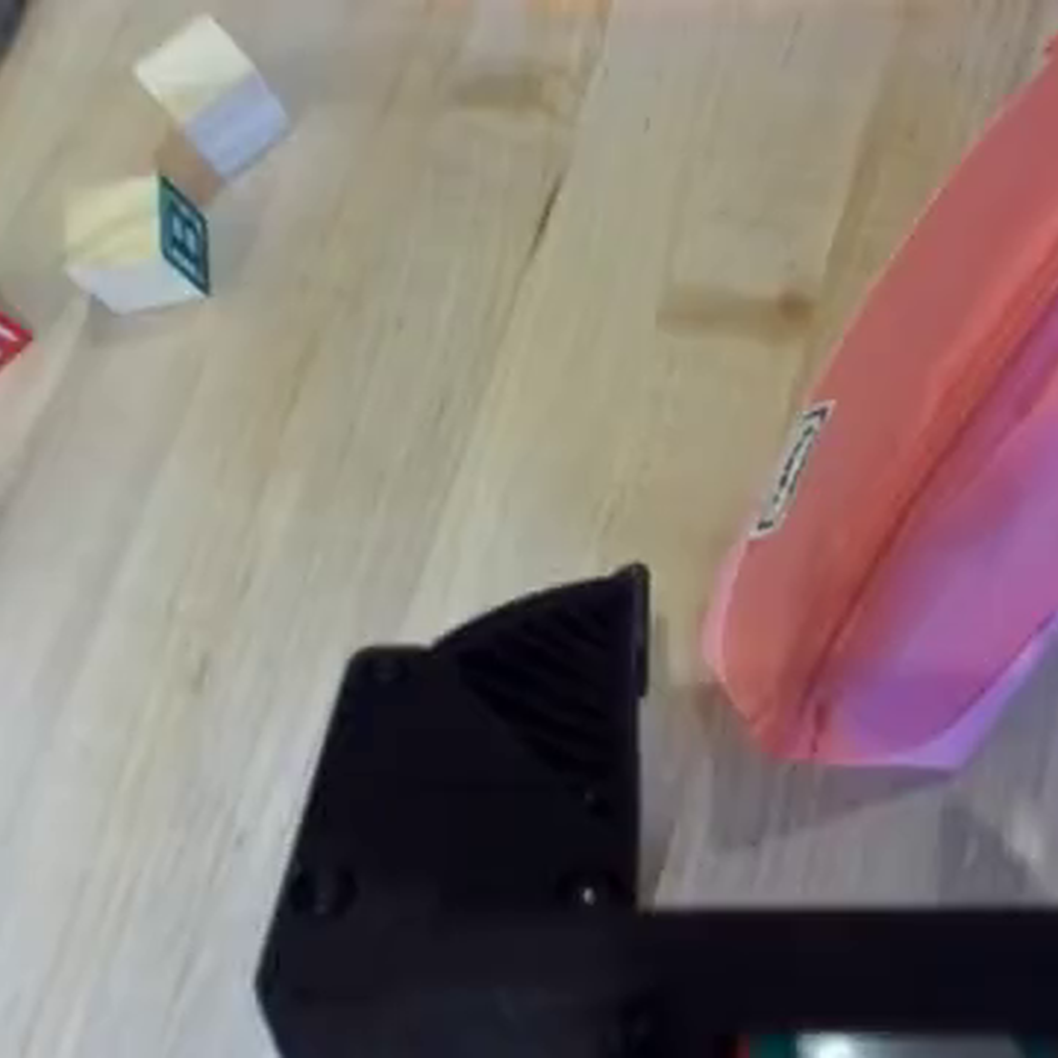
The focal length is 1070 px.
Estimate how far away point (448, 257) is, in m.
0.34
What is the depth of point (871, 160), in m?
0.34
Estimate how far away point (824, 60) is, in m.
0.35
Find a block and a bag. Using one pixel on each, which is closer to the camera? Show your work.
Block: at (201, 77), depth ≈ 33.3 cm
Bag: at (1012, 395), depth ≈ 21.6 cm
Compare the depths: 21.6 < 33.3
Answer: bag
